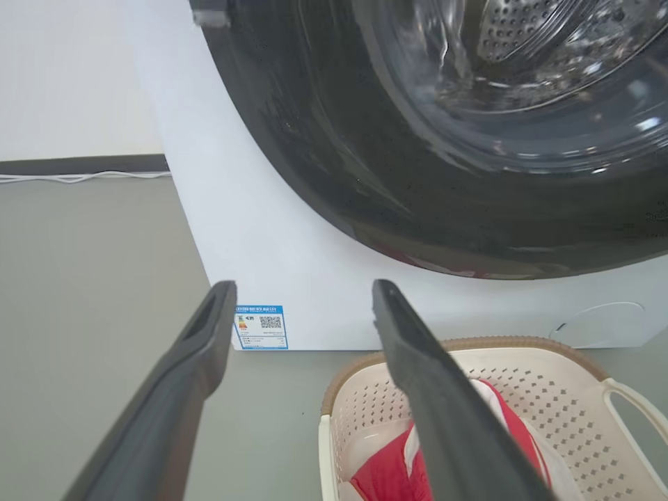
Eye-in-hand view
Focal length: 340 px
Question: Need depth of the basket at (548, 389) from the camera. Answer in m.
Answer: roughly 0.389 m

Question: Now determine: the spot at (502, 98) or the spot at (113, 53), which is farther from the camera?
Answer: the spot at (113, 53)

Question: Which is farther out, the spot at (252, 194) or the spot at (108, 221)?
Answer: the spot at (108, 221)

